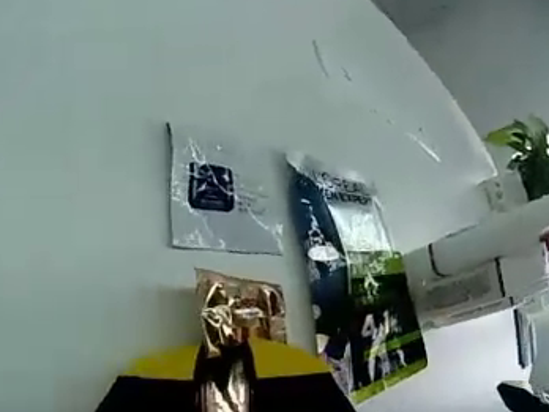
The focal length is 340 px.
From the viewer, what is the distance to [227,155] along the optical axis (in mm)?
170

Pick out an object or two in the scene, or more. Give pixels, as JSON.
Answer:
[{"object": "potted plant", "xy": [537, 157]}]

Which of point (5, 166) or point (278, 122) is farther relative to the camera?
point (278, 122)

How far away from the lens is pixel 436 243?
22.8 centimetres

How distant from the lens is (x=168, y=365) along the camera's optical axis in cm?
8.9

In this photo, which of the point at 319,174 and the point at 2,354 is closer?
the point at 2,354

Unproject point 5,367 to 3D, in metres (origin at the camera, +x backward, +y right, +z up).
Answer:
(-0.070, -0.080, -0.053)

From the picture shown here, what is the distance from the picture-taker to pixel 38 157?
0.331ft

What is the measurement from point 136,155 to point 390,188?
237 millimetres

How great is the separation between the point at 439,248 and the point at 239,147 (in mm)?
162

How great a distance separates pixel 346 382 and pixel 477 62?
9.497ft

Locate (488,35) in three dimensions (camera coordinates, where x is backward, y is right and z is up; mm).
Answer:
(-2096, 1855, 1347)

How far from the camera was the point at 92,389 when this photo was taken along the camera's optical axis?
8.7cm

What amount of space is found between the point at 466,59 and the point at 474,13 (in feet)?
1.568

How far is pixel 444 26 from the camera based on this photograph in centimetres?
240.2

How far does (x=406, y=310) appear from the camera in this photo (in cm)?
22.3

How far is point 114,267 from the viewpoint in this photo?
109 mm

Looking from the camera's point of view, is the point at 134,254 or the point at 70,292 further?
the point at 134,254
